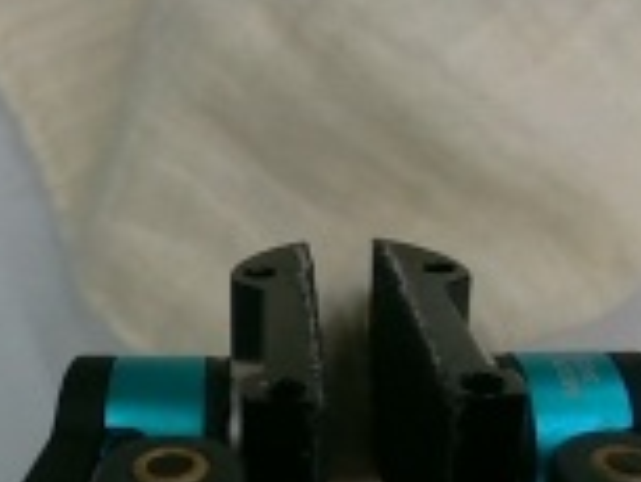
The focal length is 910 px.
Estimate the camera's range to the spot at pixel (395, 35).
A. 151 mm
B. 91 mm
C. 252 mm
A
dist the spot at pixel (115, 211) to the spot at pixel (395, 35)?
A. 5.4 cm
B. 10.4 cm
A
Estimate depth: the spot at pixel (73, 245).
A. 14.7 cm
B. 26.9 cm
A
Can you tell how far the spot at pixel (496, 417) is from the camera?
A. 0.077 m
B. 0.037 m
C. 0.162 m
A
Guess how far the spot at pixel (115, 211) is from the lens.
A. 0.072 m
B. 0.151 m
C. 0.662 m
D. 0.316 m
B
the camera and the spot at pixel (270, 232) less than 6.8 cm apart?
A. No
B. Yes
A
